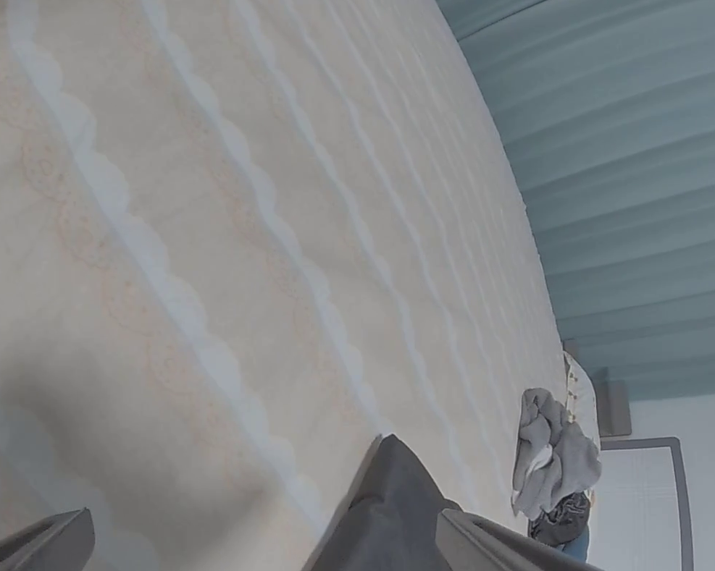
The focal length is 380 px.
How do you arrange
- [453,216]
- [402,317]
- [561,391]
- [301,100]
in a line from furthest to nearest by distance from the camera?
[561,391]
[453,216]
[402,317]
[301,100]

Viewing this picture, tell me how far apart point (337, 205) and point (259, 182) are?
67 millimetres

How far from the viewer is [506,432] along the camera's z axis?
49.9 centimetres

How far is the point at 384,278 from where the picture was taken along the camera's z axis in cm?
27.6

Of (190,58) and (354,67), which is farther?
(354,67)

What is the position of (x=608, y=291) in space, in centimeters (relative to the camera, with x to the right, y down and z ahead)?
(106.1, -0.4, 150.1)

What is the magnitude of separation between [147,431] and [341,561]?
4.81 inches

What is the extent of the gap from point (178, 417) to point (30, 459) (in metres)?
0.06

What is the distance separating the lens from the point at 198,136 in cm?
16.5

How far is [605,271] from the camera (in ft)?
4.84

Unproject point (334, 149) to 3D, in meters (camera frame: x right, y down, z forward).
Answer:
(-0.014, -0.096, 0.263)

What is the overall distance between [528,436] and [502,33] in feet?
4.55

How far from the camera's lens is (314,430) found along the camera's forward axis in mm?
183

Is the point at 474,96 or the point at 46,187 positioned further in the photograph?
the point at 474,96

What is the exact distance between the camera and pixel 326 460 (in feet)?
0.61

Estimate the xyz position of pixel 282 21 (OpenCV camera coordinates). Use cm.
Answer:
(-4.6, -20.3, 25.6)

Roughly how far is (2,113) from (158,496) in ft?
0.49

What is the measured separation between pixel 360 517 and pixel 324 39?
36.0cm

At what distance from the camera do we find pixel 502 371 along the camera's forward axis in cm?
52.2

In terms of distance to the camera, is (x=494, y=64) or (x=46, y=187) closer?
(x=46, y=187)

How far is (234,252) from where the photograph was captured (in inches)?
6.60

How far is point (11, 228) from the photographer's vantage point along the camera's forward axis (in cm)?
8.7

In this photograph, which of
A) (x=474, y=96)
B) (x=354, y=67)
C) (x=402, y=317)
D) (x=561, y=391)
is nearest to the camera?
(x=402, y=317)
